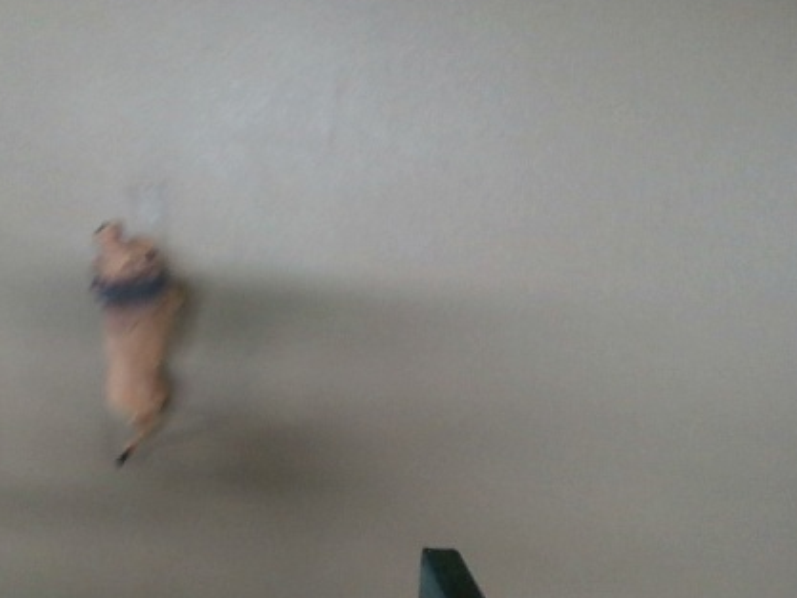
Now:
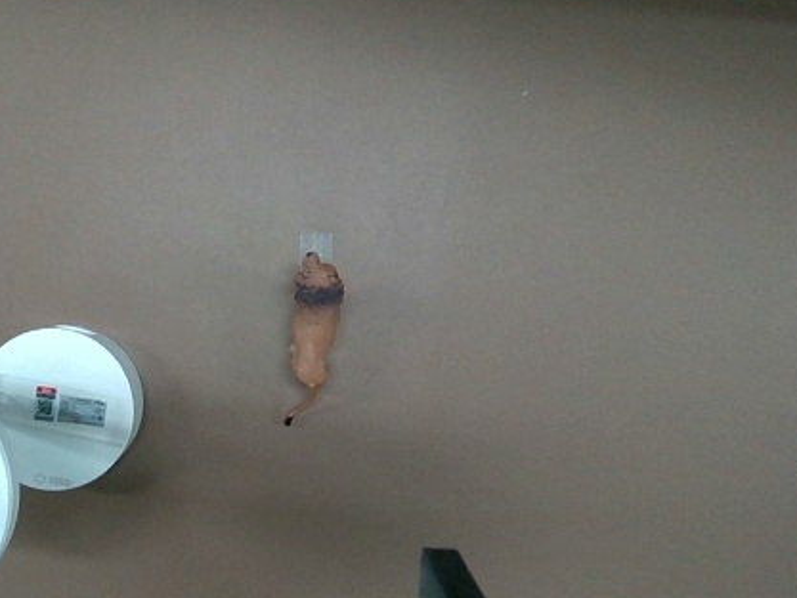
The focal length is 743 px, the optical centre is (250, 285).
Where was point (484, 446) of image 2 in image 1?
[402, 476]
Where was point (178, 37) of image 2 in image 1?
out of view
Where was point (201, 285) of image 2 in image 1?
out of view
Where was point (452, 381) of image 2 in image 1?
[352, 388]
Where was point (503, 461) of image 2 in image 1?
[430, 495]
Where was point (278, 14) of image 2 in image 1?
out of view
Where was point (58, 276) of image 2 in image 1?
out of view
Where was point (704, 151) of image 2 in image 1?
[715, 33]
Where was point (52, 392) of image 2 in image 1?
out of view
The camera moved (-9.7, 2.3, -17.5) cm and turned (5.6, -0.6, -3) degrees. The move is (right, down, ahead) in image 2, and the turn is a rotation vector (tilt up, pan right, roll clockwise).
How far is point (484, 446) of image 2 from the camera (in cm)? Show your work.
Match in image 1: (402, 476)
Lens distortion: small
With the camera's turn undone = (402, 476) rotated by (-5.6, 0.6, 3) degrees = (403, 564)
Parallax in y = 564 - 446 = 118 px
Pixels from centre = 564 - 285 = 279 px
Depth = (focal length * move down - pixels from centre * move ahead) / parallax = (743 * 2.3 - 279 * (-17.5)) / 118 = (1708.9 - (-4882.5)) / 118 = 6591.4 / 118 = 55.9 cm
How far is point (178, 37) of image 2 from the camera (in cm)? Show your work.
Match in image 1: out of view, so can't triangulate
Estimated depth ≈ 55.9 cm
